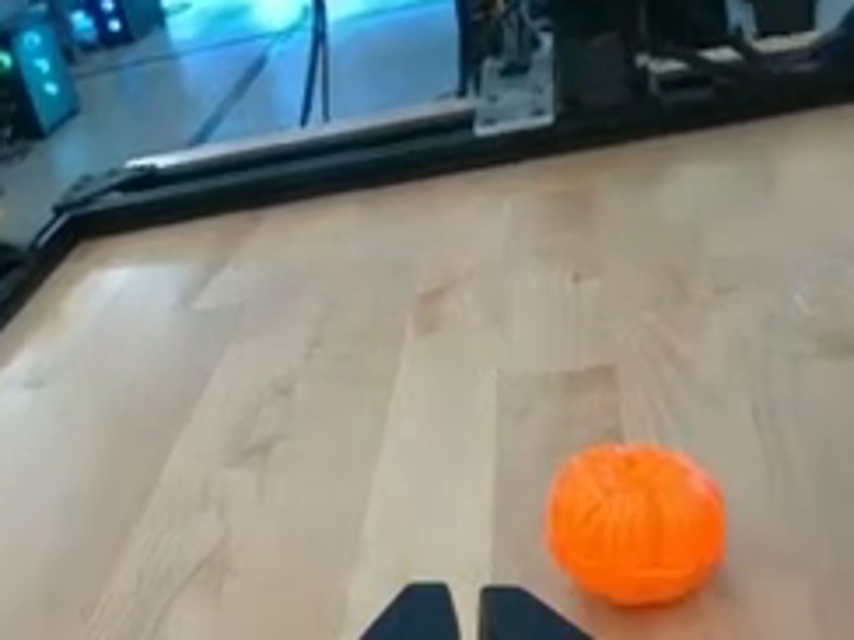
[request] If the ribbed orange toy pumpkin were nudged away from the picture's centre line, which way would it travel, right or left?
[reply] right
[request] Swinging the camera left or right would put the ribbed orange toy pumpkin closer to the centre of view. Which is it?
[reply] right
